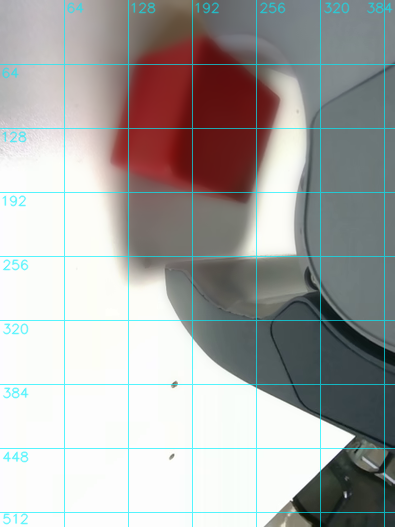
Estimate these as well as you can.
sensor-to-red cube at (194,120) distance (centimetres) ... 9
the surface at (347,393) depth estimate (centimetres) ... 6
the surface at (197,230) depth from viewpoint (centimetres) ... 16
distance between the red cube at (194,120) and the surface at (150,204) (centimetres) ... 5
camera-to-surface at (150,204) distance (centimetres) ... 14
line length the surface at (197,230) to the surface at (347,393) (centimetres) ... 11
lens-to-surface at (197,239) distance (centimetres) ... 16
